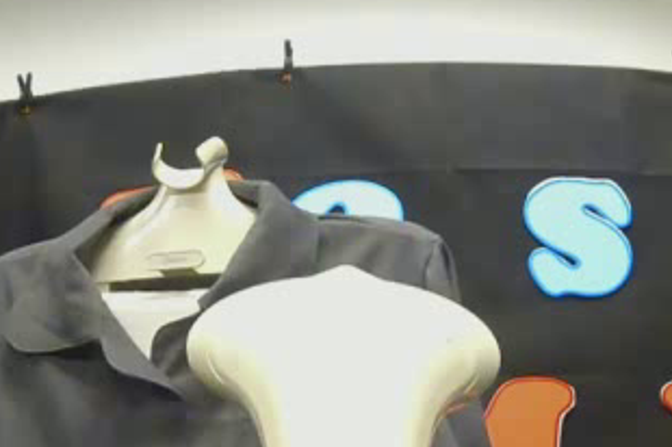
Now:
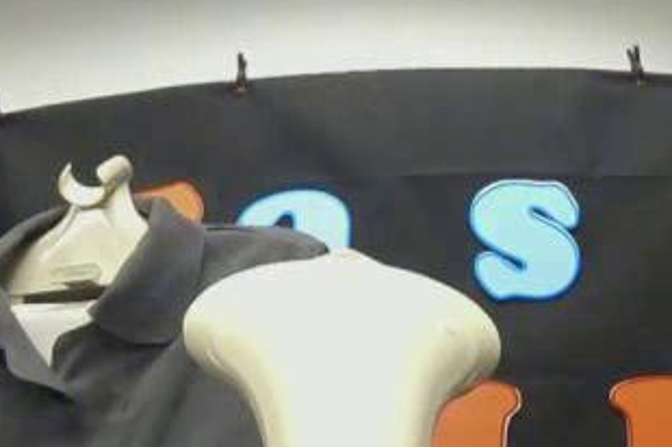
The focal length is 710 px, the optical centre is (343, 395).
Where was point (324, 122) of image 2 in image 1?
[374, 113]
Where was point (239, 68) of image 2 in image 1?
[286, 56]
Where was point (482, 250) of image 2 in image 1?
[536, 247]
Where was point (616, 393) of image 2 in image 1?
[666, 392]
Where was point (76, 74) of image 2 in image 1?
[113, 58]
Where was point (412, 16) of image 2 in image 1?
[448, 9]
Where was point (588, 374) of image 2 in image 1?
[639, 372]
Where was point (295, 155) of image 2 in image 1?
[345, 145]
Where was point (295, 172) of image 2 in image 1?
[346, 162]
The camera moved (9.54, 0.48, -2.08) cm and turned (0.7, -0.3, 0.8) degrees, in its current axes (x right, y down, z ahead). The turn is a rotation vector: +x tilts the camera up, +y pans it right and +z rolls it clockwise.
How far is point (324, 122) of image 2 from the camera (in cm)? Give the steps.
In image 1: (374, 113)
Lens distortion: too large to triangulate
Depth by eye ≈ 128.0 cm
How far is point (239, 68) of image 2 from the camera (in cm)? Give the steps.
In image 1: (286, 56)
Lens distortion: too large to triangulate
Depth by eye ≈ 132.4 cm
